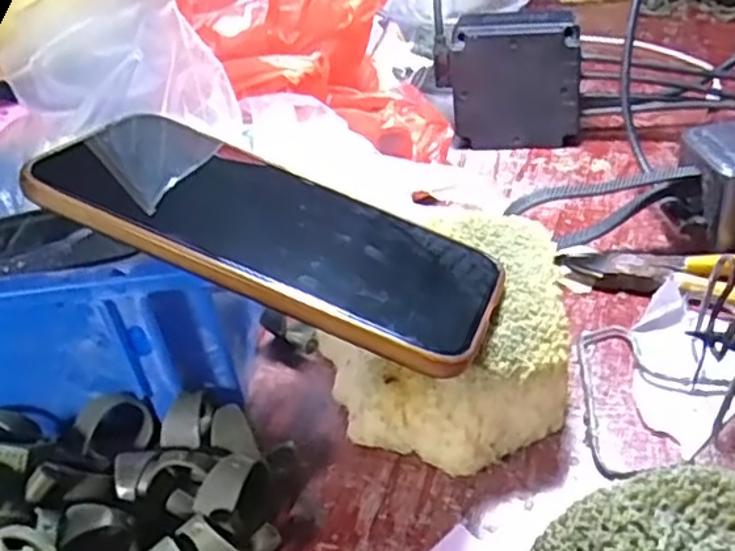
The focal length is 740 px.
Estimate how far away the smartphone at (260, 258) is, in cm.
26.6
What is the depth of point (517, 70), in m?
0.454
